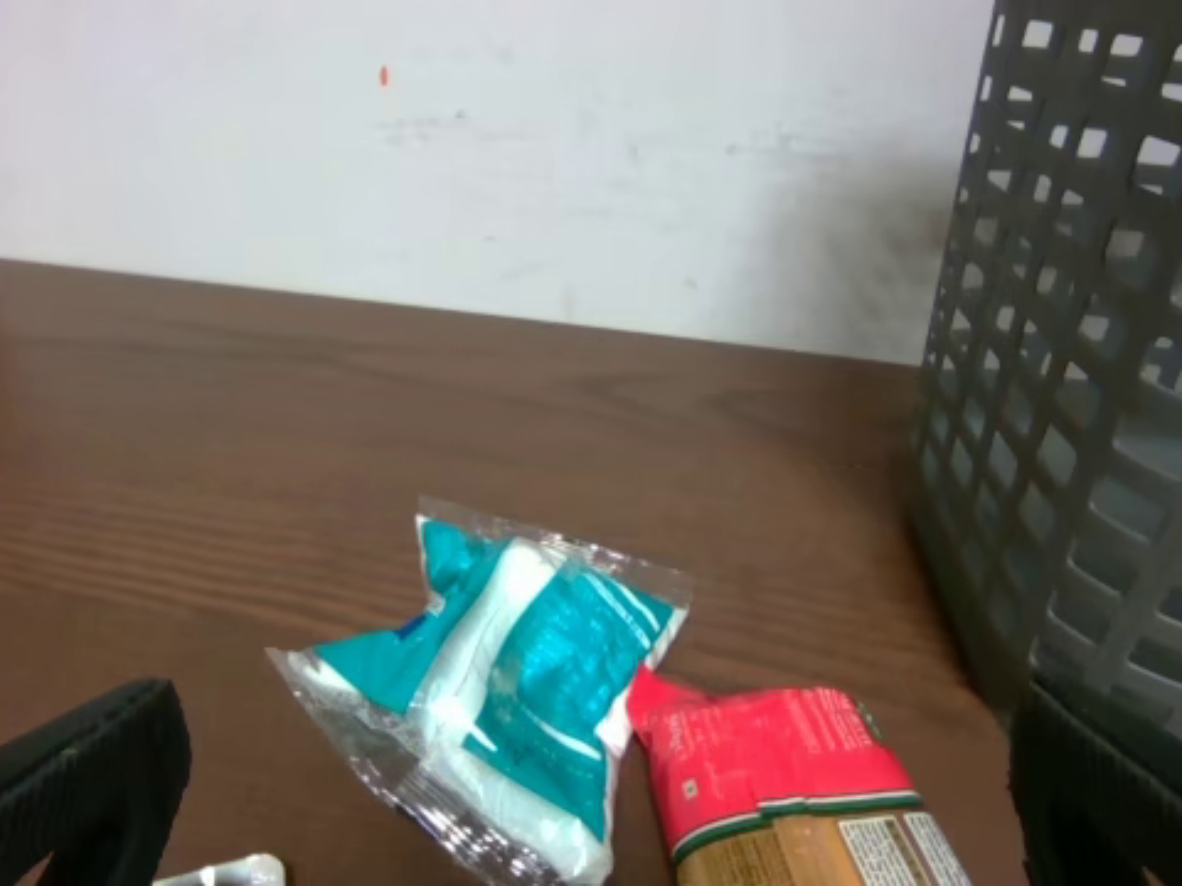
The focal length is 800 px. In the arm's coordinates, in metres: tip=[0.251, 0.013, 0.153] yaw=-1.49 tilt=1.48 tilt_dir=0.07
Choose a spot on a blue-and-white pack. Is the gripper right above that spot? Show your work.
Blue-and-white pack: at (464, 702)
Spot straight below the gripper: below the image
Gap right in the image ≈ -0.019 m
Gap up in the image ≈ 0.094 m
Image right, in the arm's axes = (cos(yaw), sin(yaw)) = (cos(-1.49), sin(-1.49)) = (0.081, -0.997)
Image up, in the arm's axes = (-sin(yaw), cos(yaw)) = (0.997, 0.081)
Move = gap right · image right + gap up · image up = -0.019 · (0.081, -0.997) + 0.094 · (0.997, 0.081) = (0.092, 0.027) m
New position = tip + move = (0.251, 0.013) + (0.092, 0.027) = (0.343, 0.040) m
Length of the move = √(0.092² + 0.027²) = 0.096 m
Lined up (within 0.02 m)? 0.096 ≥ 0.02, so no
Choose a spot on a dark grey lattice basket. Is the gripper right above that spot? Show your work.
Dark grey lattice basket: at (1131, 427)
Spot straight below the gripper: below the image
Gap right in the image ≈ 0.165 m
Gap up in the image ≈ 0.133 m
Image right, in the arm's axes = (cos(yaw), sin(yaw)) = (cos(-1.49), sin(-1.49)) = (0.081, -0.997)
Image up, in the arm's axes = (-sin(yaw), cos(yaw)) = (0.997, 0.081)
Move = gap right · image right + gap up · image up = 0.165 · (0.081, -0.997) + 0.133 · (0.997, 0.081) = (0.146, -0.154) m
New position = tip + move = (0.251, 0.013) + (0.146, -0.154) = (0.397, -0.141) m
Length of the move = √(0.146² + (-0.154)²) = 0.212 m
Lined up (within 0.02 m)? 0.212 ≥ 0.02, so no
